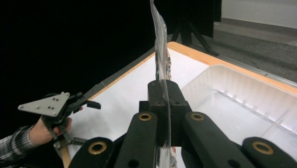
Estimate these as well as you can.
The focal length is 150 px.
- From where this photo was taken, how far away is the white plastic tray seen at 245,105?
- 37.6 cm.
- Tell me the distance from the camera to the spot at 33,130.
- 39.3 cm.
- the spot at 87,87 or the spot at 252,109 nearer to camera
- The spot at 252,109.
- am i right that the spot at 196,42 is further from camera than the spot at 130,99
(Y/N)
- Y.
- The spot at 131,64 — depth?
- 166.3 cm.
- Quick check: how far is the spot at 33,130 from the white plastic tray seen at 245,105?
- 54.6 cm.
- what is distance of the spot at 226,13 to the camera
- 170.3 cm.
